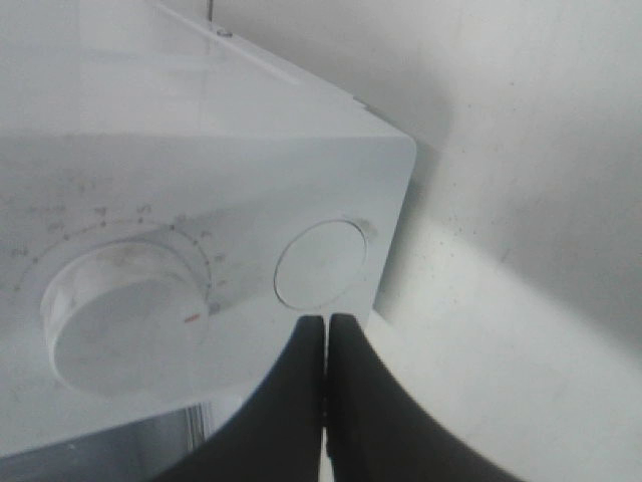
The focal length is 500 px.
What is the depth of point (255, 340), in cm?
16.6
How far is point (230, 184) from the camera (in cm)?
13.2
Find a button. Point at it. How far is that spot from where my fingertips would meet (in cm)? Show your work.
Where the fingertips would meet: at (322, 352), depth ≈ 12.0 cm
Button: at (319, 263), depth ≈ 16.4 cm
Forward = object depth - fingertip depth = 16.4 - 12.0 = 4.4 cm
Right of the fingertips ≈ -0.1 cm
Down from the fingertips ≈ -1.8 cm
Straight-line distance = sqrt(forward^2 + right^2 + down^2) = sqrt(4.4^2 + (-0.1)^2 + (-1.8)^2) = 4.8 cm
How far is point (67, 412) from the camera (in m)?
0.14
